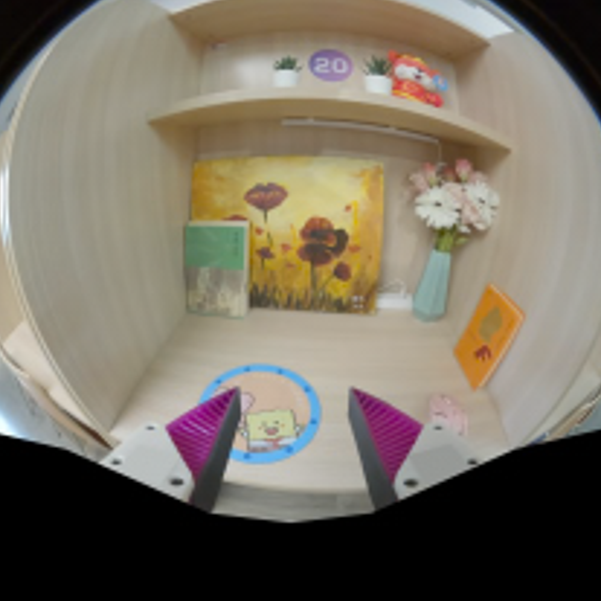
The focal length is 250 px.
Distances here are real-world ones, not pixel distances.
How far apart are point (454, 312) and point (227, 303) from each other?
0.618 m

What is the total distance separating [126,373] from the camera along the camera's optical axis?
1.282ft

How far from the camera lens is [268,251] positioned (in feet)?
2.063

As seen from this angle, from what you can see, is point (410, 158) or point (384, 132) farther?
point (410, 158)

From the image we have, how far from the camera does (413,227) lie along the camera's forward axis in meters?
0.653

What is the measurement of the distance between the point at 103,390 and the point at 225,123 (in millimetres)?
673

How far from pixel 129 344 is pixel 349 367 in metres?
0.447

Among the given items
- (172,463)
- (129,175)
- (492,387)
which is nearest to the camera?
(172,463)

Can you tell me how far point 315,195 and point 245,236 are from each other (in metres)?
0.194

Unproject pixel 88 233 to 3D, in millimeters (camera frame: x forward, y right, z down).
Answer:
(272, -321, -99)

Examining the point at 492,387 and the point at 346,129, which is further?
the point at 346,129

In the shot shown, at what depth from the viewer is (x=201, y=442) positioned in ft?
0.294

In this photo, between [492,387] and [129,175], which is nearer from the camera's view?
[129,175]

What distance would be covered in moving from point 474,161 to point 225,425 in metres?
0.717

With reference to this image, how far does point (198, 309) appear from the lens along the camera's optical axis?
64.9 cm

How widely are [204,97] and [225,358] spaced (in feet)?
1.718

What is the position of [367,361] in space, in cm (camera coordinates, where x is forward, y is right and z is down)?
(52.2, 14.3, 13.1)

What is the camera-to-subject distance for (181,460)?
73mm

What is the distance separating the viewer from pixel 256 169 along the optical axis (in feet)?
1.844

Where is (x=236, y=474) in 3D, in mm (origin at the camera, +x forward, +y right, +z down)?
(299, -91, 258)

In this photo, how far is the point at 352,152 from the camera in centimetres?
56.2

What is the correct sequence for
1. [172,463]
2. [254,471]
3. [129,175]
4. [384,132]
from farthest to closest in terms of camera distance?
1. [384,132]
2. [129,175]
3. [254,471]
4. [172,463]

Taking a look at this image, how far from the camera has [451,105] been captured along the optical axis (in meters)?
0.439
